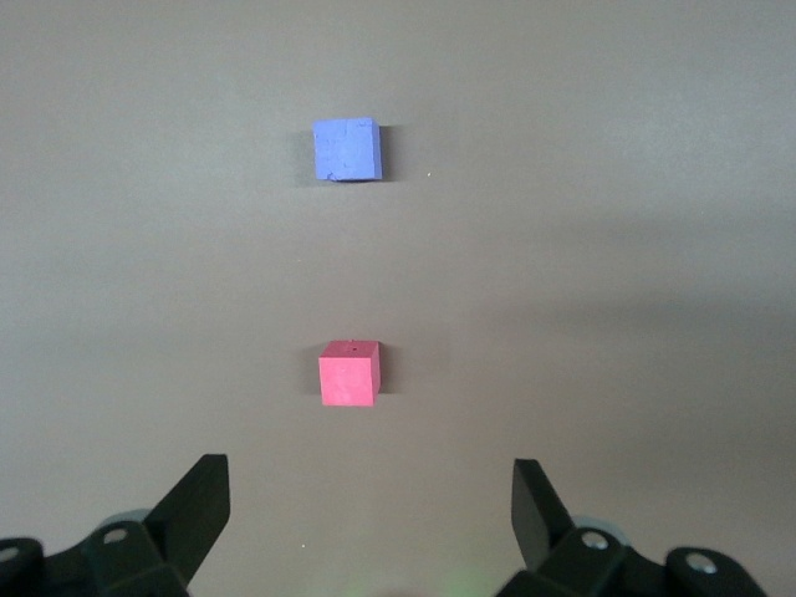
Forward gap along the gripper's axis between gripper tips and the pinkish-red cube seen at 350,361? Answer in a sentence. The remaining forward travel before the fingers are even with the pinkish-red cube seen at 350,361 is 37.3cm.
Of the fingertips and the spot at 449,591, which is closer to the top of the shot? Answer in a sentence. The fingertips are nearer the top of the shot than the spot at 449,591.
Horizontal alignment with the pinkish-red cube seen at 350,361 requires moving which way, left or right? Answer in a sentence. Aligning the TCP with the pinkish-red cube seen at 350,361 requires a shift to the left.
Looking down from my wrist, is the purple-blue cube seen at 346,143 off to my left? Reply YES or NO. YES.
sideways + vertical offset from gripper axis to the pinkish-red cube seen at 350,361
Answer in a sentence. The in-plane displacement from the gripper axis to the pinkish-red cube seen at 350,361 amounts to 4.8cm to the left and 3.5cm down.
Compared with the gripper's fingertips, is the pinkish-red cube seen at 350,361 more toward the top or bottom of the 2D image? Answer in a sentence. The pinkish-red cube seen at 350,361 is nearer the top of the 2D image than the gripper's fingertips.
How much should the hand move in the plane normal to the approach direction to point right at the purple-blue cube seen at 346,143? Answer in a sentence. In the tool frame, pointing the fingers straight at the purple-blue cube seen at 346,143 calls for a shift of 4.6cm to the left and 19.5cm up.
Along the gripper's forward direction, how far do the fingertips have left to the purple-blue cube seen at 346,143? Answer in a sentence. Only counting the approach direction, the purple-blue cube seen at 346,143 is forward of the fingertip plane by 33.8cm.
